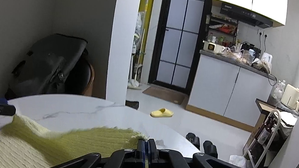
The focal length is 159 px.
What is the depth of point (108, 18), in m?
0.65
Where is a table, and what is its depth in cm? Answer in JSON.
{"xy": [74, 110], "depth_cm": 32.9}
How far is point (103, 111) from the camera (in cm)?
34.9
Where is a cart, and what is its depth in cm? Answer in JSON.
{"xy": [278, 126], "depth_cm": 75.1}
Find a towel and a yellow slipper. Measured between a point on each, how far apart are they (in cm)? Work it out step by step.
Towel: pixel (42, 152), depth ≈ 16.5 cm
Yellow slipper: pixel (162, 112), depth ≈ 179.6 cm
Difference across the image ≈ 30.6 cm
Depth difference = 179.6 - 16.5 = 163.1 cm
Distance = √(difference across the image² + depth difference²) = √(30.6² + 163.1²) = 165.9 cm
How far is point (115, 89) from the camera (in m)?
0.91
